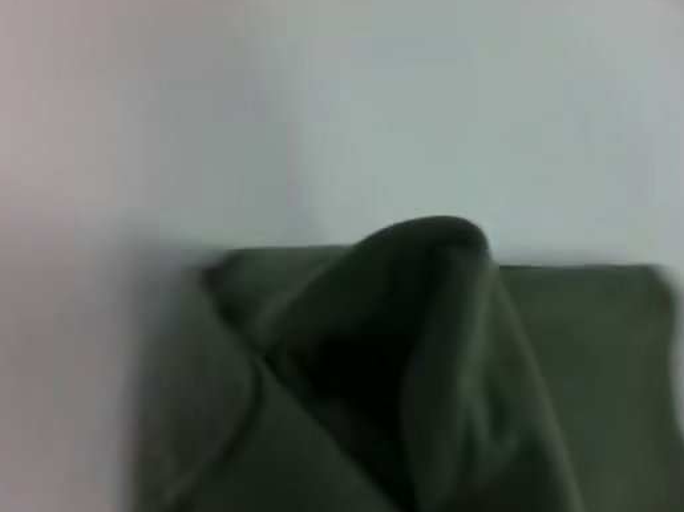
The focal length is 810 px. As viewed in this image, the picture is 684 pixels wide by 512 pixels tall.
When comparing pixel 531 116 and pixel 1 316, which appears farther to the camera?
pixel 531 116

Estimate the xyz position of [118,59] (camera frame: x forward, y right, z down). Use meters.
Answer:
(0.306, -0.082, -0.073)

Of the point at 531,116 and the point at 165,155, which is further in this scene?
the point at 531,116

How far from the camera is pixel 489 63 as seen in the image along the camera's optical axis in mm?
453

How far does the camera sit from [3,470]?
247 mm

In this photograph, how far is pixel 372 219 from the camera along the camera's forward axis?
367 mm

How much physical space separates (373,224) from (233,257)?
7.8 cm

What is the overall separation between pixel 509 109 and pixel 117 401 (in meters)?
0.28

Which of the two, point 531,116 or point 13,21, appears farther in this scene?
point 531,116

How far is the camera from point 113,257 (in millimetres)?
285

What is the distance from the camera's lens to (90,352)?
272mm

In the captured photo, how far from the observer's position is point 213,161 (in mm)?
321

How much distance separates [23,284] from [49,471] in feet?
0.20

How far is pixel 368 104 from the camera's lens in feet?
1.26

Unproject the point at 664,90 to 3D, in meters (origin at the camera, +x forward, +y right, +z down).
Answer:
(0.584, 0.232, -0.119)

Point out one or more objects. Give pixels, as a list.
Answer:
- pinched peak [430,238]

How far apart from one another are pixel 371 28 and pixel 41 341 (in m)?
0.22

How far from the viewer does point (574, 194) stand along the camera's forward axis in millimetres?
477
